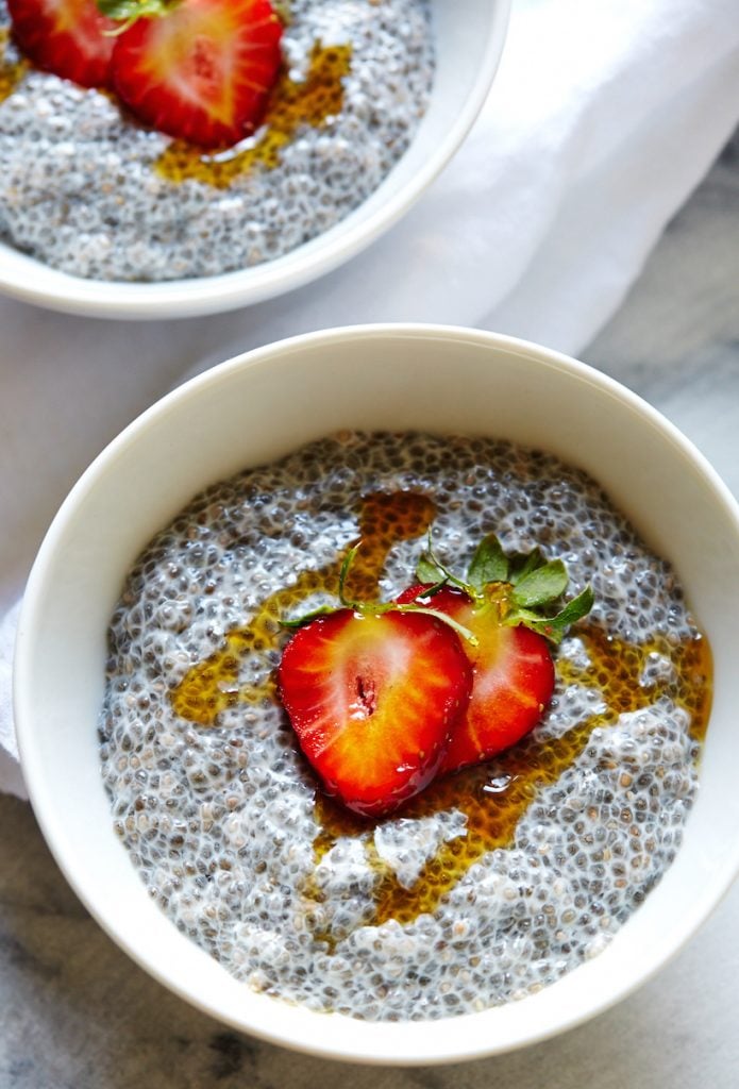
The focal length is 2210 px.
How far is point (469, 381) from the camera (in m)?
0.392
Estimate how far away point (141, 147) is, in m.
0.419
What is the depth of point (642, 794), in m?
0.377
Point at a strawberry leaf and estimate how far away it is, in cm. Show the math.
Pixel: (560, 618)
Edge pixels: (506, 623), (594, 599)
Size in pixels = √((594 - 506)² + (623 - 599)²) = 91 px
Real size ≈ 1.6 cm
Depth = focal length · real size / size in pixels = 2210 · 1.6 / 91 = 38.9 cm
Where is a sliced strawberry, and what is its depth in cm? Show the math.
Pixel: (374, 702)
Edge pixels: (372, 814), (376, 616)
Size in pixels = √((376 - 372)² + (814 - 616)²) = 198 px
Real size ≈ 3.4 cm
Depth = focal length · real size / size in pixels = 2210 · 3.4 / 198 = 37.9 cm
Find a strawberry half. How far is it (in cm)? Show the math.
Pixel: (500, 640)
Edge pixels: (489, 758), (498, 540)
Size in pixels = √((498 - 489)² + (758 - 540)²) = 218 px
Real size ≈ 3.8 cm
Depth = focal length · real size / size in pixels = 2210 · 3.8 / 218 = 38.5 cm
